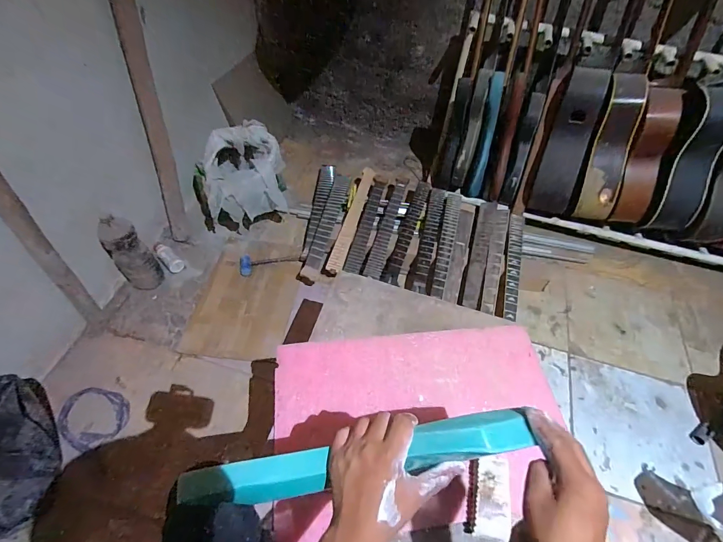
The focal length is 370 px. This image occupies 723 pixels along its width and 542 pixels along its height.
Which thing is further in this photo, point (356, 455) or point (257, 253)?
point (257, 253)

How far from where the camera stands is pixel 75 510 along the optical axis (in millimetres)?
886

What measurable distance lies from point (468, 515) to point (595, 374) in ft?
2.721

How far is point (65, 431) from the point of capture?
3.173 ft

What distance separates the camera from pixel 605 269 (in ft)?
4.507

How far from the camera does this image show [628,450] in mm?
1028

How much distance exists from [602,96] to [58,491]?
1.892 metres

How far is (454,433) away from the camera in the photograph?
39.9 centimetres

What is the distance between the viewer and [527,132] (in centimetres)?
132.3

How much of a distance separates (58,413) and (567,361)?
1503mm

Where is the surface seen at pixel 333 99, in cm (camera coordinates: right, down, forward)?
(-13.1, -82.5, 177.6)

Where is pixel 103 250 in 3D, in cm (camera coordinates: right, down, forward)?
(-79.9, -6.3, 115.5)

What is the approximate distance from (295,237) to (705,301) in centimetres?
155.3

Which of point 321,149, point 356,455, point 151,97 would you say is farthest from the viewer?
point 321,149

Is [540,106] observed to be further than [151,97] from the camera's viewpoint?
Yes

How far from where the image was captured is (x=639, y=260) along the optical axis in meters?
1.403

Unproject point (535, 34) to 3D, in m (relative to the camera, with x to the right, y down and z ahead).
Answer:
(0.576, -0.781, 1.203)

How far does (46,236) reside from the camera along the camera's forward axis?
0.985 meters

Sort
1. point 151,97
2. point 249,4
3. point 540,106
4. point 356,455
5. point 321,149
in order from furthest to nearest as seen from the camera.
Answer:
point 321,149
point 249,4
point 540,106
point 151,97
point 356,455

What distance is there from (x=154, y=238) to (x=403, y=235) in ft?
2.941

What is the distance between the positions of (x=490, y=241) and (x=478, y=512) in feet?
3.185

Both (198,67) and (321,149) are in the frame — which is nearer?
(198,67)

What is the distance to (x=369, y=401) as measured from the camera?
67.7 cm
